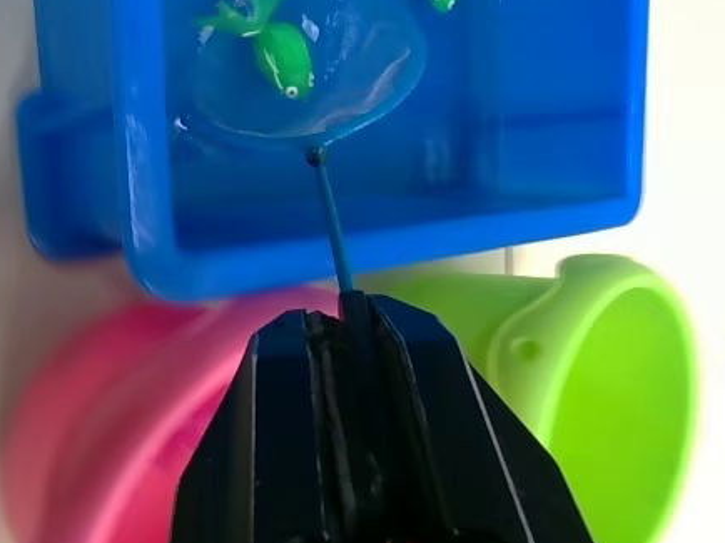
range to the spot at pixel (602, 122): 25.4cm
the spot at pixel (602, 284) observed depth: 21.8cm
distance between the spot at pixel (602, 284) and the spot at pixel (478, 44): 11.9cm
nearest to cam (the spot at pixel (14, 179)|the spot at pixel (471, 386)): the spot at pixel (471, 386)
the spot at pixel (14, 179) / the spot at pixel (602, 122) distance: 20.6cm
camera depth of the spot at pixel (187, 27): 19.2cm
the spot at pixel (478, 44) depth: 27.7cm
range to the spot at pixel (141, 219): 12.8cm
